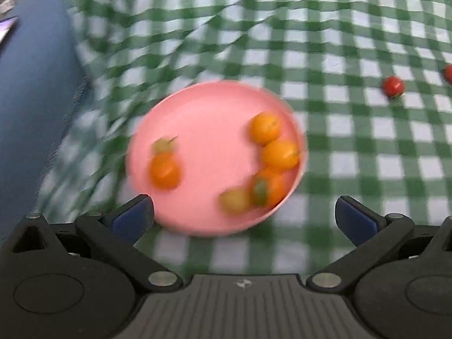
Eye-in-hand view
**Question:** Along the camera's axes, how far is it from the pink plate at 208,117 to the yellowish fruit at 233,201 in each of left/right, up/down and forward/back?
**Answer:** 3.6 cm right, 8.7 cm down, 8.3 cm back

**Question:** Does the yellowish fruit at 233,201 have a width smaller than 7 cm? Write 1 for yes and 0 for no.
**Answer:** 1

